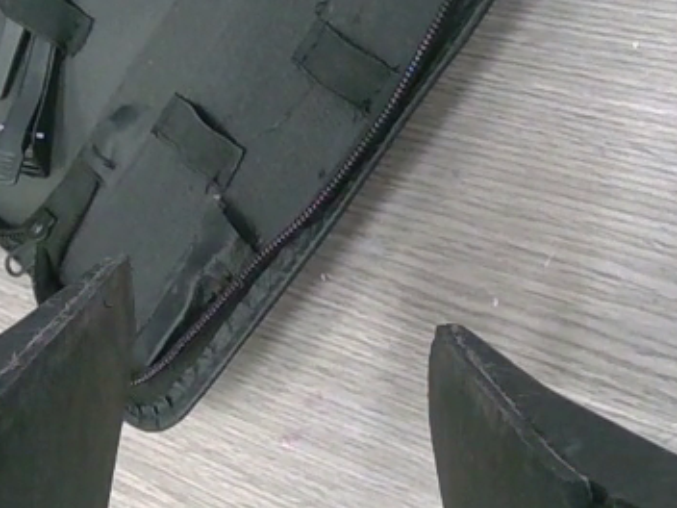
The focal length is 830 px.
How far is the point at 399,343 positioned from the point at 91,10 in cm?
16.2

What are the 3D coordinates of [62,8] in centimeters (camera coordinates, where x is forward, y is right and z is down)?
(29.0, -9.9, -8.8)

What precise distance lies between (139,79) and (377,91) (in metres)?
0.10

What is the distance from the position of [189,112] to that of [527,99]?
110 millimetres

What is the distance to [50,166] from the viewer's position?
12.02 inches

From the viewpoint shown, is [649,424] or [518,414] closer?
[518,414]

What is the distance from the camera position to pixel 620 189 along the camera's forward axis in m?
0.24

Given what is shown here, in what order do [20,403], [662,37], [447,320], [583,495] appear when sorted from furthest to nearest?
[447,320] > [662,37] > [20,403] > [583,495]

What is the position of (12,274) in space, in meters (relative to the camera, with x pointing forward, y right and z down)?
(0.316, -0.127, 0.008)

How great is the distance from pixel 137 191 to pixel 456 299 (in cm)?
11.7

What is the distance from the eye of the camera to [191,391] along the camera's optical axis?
0.841 feet

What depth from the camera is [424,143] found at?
263mm

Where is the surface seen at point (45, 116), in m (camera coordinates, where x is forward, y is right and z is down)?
(0.299, -0.108, -0.051)

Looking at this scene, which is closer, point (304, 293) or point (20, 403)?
point (20, 403)

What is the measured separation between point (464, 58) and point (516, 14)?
0.065ft

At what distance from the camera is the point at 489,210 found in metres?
0.26

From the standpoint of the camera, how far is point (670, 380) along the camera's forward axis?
239 millimetres

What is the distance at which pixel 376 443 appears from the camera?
0.885 ft

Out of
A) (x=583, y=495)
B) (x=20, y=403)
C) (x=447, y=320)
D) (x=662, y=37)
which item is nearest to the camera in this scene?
(x=583, y=495)

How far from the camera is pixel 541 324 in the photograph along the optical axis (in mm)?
251

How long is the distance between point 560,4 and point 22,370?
0.660ft

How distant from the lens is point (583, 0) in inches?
9.71

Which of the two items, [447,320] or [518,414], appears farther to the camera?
[447,320]
